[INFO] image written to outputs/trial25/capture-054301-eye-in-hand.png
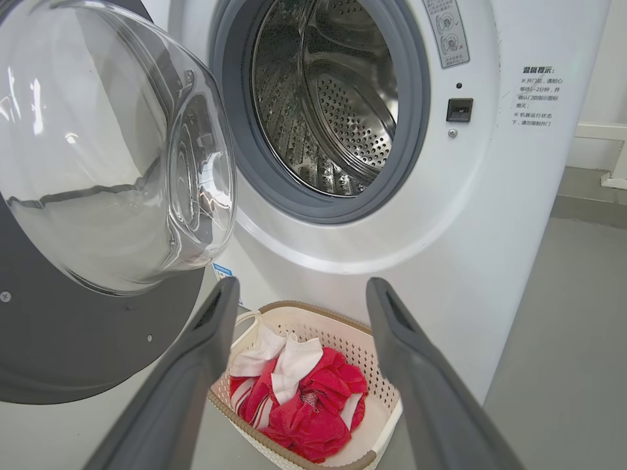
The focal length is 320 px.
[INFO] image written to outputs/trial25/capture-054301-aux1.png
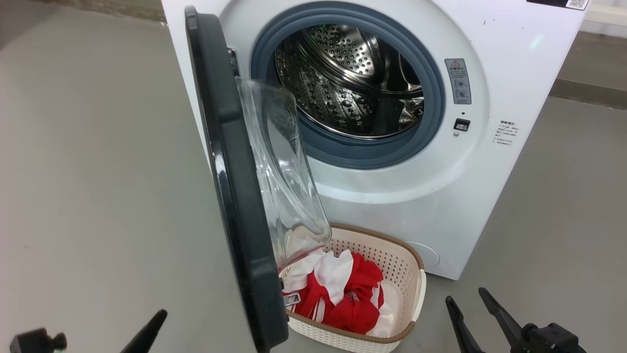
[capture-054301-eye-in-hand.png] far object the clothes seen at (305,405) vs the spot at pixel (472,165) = The clothes seen at (305,405).
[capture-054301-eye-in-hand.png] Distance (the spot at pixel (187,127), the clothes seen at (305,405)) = 44 cm.
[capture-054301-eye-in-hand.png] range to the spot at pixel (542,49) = 30 cm.
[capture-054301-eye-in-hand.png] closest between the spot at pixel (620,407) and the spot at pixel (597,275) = The spot at pixel (620,407).
